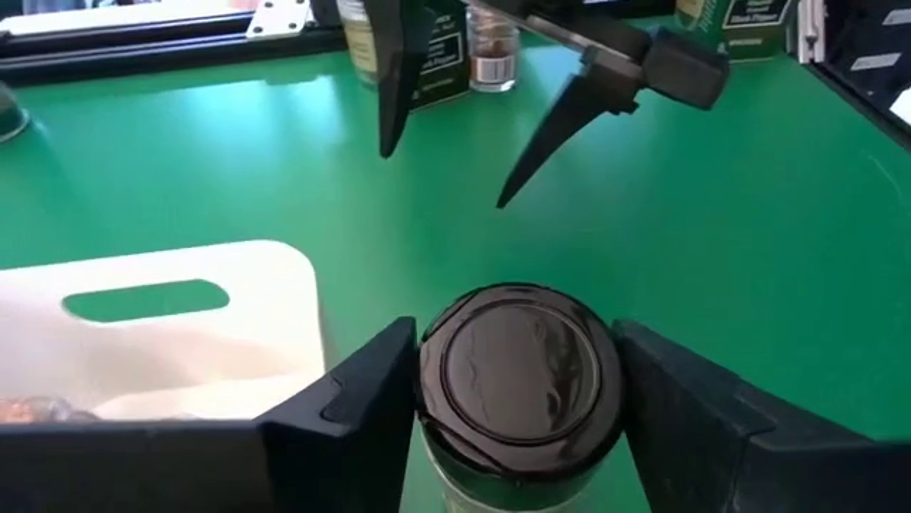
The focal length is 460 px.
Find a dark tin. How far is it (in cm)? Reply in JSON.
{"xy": [520, 403], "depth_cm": 8.5}
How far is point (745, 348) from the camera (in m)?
0.203
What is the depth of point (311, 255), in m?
0.256
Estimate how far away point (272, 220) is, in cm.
27.7
